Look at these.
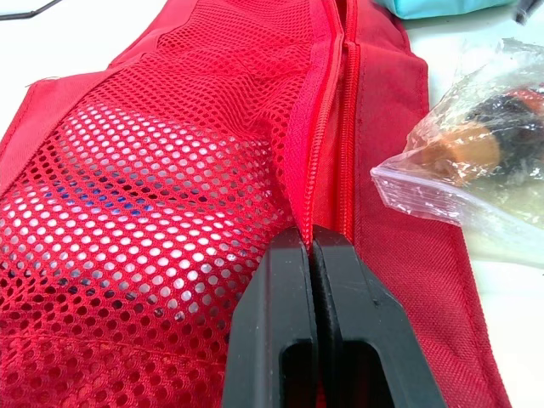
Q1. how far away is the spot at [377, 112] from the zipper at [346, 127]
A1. 31mm

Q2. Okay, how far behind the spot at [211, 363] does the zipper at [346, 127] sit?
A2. 52mm

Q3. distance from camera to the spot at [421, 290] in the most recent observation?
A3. 108mm

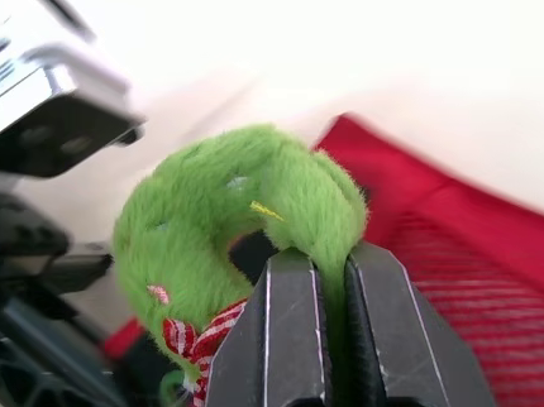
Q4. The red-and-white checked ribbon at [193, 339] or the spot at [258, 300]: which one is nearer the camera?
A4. the spot at [258, 300]

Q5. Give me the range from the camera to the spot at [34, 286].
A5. 143mm

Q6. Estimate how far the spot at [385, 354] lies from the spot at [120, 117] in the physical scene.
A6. 123mm

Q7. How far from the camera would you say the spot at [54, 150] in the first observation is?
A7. 125mm

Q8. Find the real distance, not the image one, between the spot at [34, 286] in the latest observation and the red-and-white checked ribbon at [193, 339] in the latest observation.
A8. 67mm

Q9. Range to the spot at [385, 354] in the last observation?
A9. 62mm

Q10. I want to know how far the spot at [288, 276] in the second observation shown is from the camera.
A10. 75mm

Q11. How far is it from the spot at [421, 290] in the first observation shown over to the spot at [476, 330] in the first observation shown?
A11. 18mm

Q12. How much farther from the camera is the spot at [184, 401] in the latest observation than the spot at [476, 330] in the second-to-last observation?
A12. 23mm

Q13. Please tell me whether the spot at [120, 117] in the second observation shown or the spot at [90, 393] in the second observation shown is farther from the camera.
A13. the spot at [120, 117] in the second observation shown

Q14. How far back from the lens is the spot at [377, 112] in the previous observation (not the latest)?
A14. 156mm

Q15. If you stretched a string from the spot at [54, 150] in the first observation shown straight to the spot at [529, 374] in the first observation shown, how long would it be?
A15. 172mm

